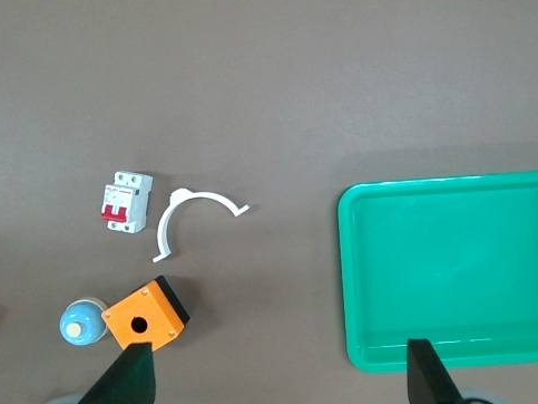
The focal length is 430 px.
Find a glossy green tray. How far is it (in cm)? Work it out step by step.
Pixel: (463, 262)
Opposite edges: (458, 177), (470, 366)
Span in the image = √((470 − 458)² + (366 − 177)²) = 189 px
True span ≈ 26.4 cm
Depth = focal length × true span / span in the image = 430 × 26.4 / 189 = 60.1 cm
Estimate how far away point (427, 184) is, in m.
0.586
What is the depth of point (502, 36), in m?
0.592
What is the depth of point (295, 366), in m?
0.626
